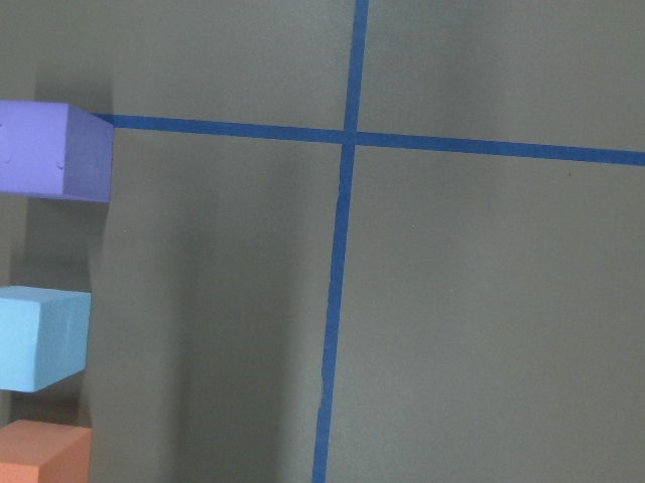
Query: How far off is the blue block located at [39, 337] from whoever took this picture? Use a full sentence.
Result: Along the camera's viewing axis, the blue block located at [39, 337] is 12.1 in out.
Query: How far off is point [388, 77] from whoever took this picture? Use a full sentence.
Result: Along the camera's viewing axis, point [388, 77] is 13.9 in out.
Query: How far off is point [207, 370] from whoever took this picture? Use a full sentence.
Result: Along the camera's viewing axis, point [207, 370] is 14.1 in out.
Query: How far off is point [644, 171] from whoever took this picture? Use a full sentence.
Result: Along the camera's viewing axis, point [644, 171] is 13.5 in out.
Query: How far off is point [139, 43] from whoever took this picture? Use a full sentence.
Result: Along the camera's viewing axis, point [139, 43] is 14.3 in out.
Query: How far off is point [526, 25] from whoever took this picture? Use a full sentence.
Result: Along the camera's viewing axis, point [526, 25] is 13.7 in out.
